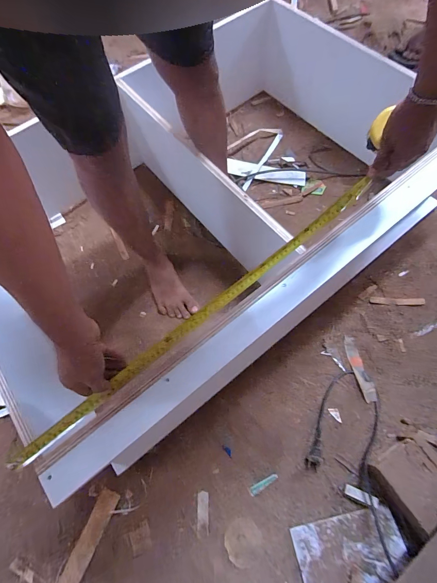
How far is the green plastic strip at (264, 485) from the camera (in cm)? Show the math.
Opposite edges: (249, 493), (277, 476)
Physical span ~ 7.7 cm
Span in pixels = sqrt((277 - 249)**2 + (493 - 476)**2) = 33 px
Focal length ~ 300 px
Distance = focal length * physical span / span in pixels = 300 * 7.7 / 33 = 70.0 cm
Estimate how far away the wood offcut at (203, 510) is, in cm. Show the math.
Opposite edges: (203, 490), (203, 534)
Physical span ~ 10.0 cm
Span in pixels = 534 - 490 = 44 px
Distance = focal length * physical span / span in pixels = 300 * 10.0 / 44 = 68.2 cm
